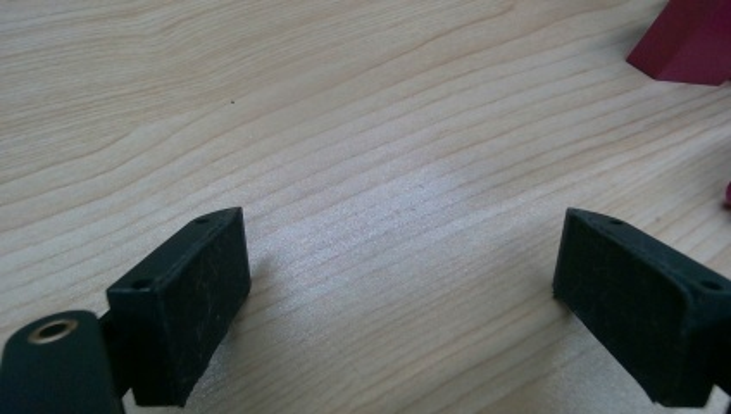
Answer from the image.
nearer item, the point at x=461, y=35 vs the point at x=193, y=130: the point at x=193, y=130
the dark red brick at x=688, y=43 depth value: 0.123 m
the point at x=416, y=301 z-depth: 0.099 m
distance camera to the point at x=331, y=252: 0.105 m
